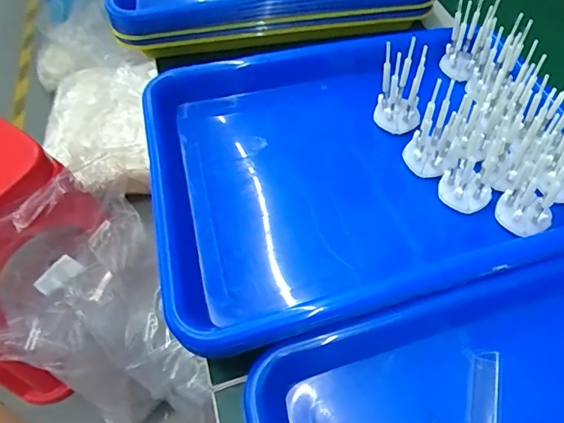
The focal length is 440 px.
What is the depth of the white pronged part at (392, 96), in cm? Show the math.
Edge pixels: (412, 36), (402, 134)
True size ≈ 8.0 cm
Size in pixels = √((412 − 402)² + (134 − 36)²) = 99 px
Depth = focal length × true size ÷ size in pixels = 440 × 8.0 ÷ 99 = 35.6 cm
